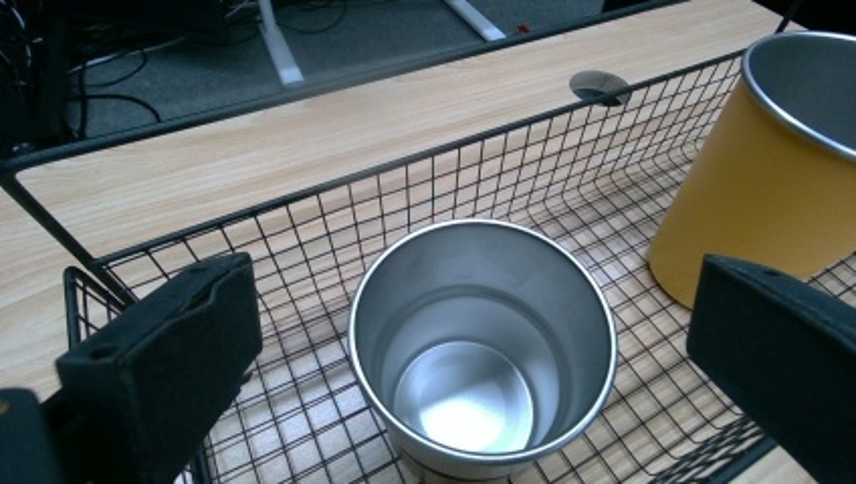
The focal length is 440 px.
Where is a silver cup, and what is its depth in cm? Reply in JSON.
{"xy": [483, 337], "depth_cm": 20.9}
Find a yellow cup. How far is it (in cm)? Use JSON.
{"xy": [762, 208], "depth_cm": 16.4}
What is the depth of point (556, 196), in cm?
27.7
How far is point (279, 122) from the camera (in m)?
0.313
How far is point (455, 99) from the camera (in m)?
0.336
